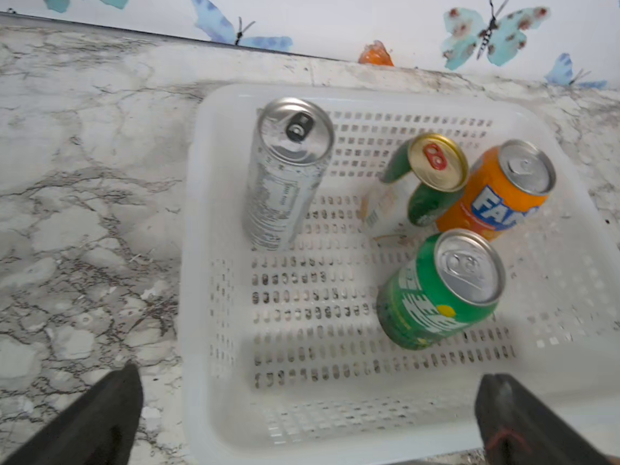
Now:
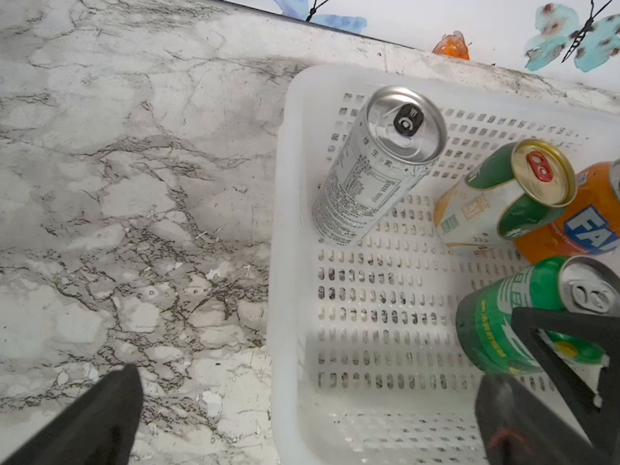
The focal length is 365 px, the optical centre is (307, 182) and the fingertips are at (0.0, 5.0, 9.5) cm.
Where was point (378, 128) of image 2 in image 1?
[271, 137]
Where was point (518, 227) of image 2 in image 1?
[424, 214]
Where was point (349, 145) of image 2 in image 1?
[252, 155]
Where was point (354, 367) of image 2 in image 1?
[290, 364]
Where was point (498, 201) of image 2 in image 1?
[402, 192]
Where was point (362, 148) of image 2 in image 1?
[258, 157]
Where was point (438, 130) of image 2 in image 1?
[329, 133]
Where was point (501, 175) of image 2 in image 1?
[401, 168]
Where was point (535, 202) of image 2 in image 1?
[432, 190]
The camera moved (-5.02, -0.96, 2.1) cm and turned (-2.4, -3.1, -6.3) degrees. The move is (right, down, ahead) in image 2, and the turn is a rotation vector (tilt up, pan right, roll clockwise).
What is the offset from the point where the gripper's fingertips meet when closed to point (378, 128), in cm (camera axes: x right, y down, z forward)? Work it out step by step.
In image 1: (271, 137)
Lens distortion: small
Corrected for the turn = (271, 137) rotated by (2.4, 3.1, 6.3) degrees = (297, 119)
Disparity in x = 297 − 378 = -81 px
Pixels from centre = 297 − 307 = -10 px
Depth = (focal length × move right − pixels from centre × move ahead) / disparity = (365 × (-5.02) − (-10) × 2.1) / (-81) = (-1832.3 − (-21)) / (-81) = -1811.3 / (-81) = 22.4 cm
Right of the camera ≈ 4.3 cm
Down from the camera ≈ -3.1 cm
From the fingertips = (right, down, depth) − fingertips = (4.3, -3.1, 22.4) − (0.0, 5.0, 9.5) = (4.3, -8.1, 12.9) cm
Would closing now pinch that exact spot? no
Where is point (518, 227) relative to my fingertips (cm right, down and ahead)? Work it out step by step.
In image 1: (424, 214)
Lens distortion: small
Corrected for the turn = (424, 214) rotated by (2.4, 3.1, 6.3) degrees = (442, 213)
Disparity in x = 442 − 518 = -76 px
Pixels from centre = 442 − 307 = 135 px
Depth = (focal length × move right − pixels from centre × move ahead) / disparity = (365 × (-5.02) − 135 × 2.1) / (-76) = (-1832.3 − 283.5) / (-76) = -2115.8 / (-76) = 27.8 cm
Right of the camera ≈ 16.0 cm
Down from the camera ≈ 3.1 cm
From the fingertips = (right, down, depth) − fingertips = (16.0, 3.1, 27.8) − (0.0, 5.0, 9.5) = (16.0, -1.9, 18.3) cm
Would closing now pinch that exact spot? no
